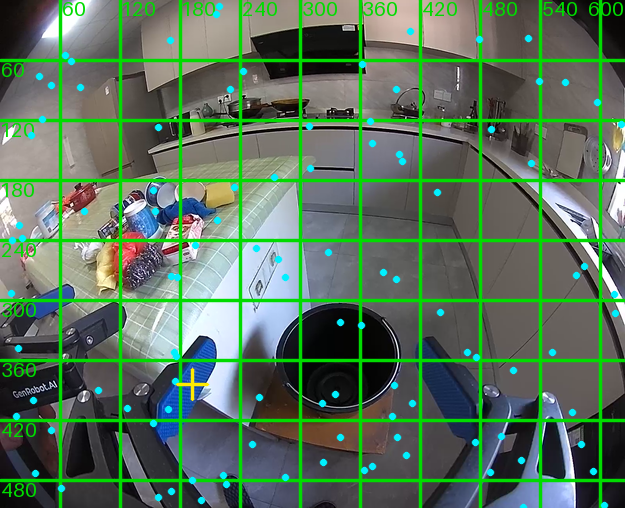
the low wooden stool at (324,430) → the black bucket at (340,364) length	0.198 meters
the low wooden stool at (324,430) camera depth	0.516 meters
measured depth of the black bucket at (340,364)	0.640 meters
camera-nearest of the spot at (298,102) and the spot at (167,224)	the spot at (167,224)
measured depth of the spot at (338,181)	1.810 meters
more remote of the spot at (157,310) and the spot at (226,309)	the spot at (226,309)
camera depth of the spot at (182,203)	0.430 meters
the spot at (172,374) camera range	0.074 meters
